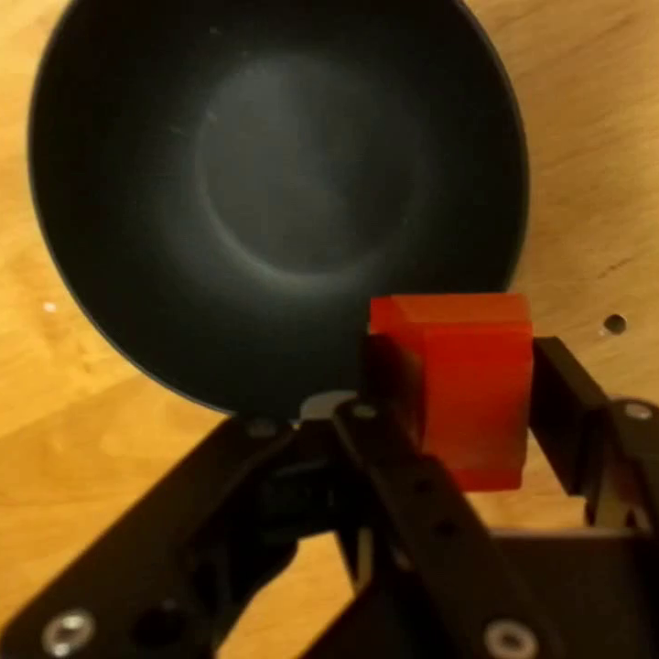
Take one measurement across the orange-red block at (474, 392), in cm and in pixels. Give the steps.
Real size ≈ 3.3 cm
Endpoints: (374, 392), (531, 392)
Apparent size = 531 − 374 = 157 px
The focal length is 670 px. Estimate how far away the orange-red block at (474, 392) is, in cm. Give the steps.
Depth = focal length × real size ÷ apparent size = 670 × 3.3 ÷ 157 = 14.1 cm
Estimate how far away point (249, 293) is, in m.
0.29
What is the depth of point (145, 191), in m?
0.28
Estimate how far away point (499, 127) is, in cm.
21.8
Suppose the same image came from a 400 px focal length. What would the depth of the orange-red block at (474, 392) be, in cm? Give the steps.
Depth = focal length × real size ÷ apparent size = 400 × 3.3 ÷ 157 = 8.4 cm
